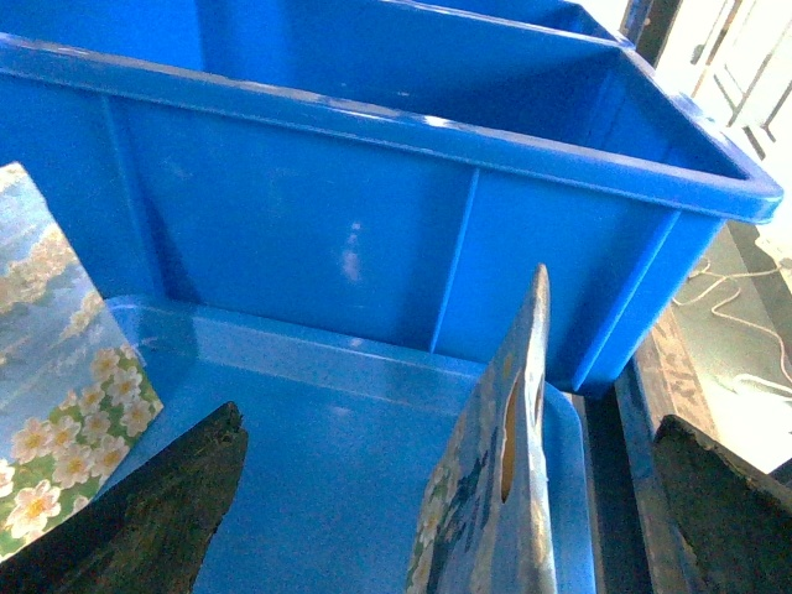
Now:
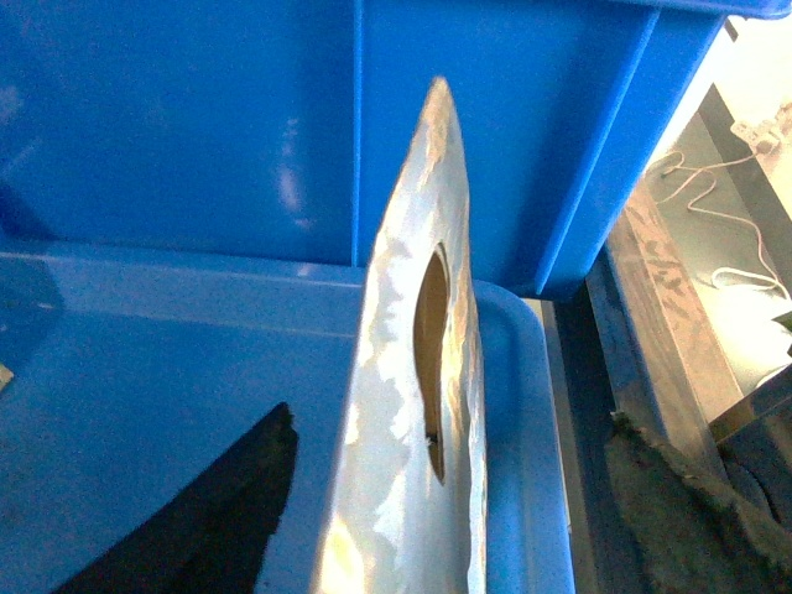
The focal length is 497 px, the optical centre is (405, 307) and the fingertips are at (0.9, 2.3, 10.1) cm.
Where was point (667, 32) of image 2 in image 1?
[684, 225]
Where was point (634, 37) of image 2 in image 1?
[661, 225]
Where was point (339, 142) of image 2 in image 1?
[435, 273]
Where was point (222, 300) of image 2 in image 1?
[315, 365]
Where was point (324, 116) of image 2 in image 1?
[428, 255]
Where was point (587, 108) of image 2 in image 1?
[624, 265]
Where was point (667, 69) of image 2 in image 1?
[684, 246]
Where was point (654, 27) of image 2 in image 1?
[675, 222]
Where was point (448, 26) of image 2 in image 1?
[526, 205]
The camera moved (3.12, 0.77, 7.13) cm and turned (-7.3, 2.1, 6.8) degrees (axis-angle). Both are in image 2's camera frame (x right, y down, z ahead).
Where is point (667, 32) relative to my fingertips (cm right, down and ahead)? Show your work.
Match in image 1: (684, 225)
Lens distortion: small
Without the rotation = (684, 225) rotated by (7.3, -2.1, -6.8) degrees = (654, 128)
Shift in y = 128 − 32 = 96 px
Pixels from centre = 128 − 307 = -179 px
Depth = (focal length × move down − pixels from centre × move ahead) ÷ shift = (497 × 0.77 − (-179) × 7.13) ÷ 96 = (382.69 − (-1276.27)) ÷ 96 = 1658.96 ÷ 96 = 17.3 cm
Right of the camera ≈ 9.2 cm
Down from the camera ≈ -9.7 cm
From the fingertips = (right, down, depth) − fingertips = (9.2, -9.7, 17.3) − (0.9, 2.3, 10.1) = (8.3, -12.0, 7.2) cm
Between the fingers? no
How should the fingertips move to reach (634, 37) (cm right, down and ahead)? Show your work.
Match in image 1: (661, 225)
Lens distortion: small
Without the rotation = (661, 225) rotated by (7.3, -2.1, -6.8) degrees = (631, 131)
Shift in y = 131 − 37 = 94 px
Pixels from centre = 131 − 307 = -176 px
Depth = (focal length × move down − pixels from centre × move ahead) ÷ shift = (497 × 0.77 − (-176) × 7.13) ÷ 94 = (382.69 − (-1254.88)) ÷ 94 = 1637.57 ÷ 94 = 17.4 cm
Right of the camera ≈ 8.1 cm
Down from the camera ≈ -9.6 cm
From the fingertips = (right, down, depth) − fingertips = (8.1, -9.6, 17.4) − (0.9, 2.3, 10.1) = (7.2, -11.9, 7.3) cm
Between the fingers? no
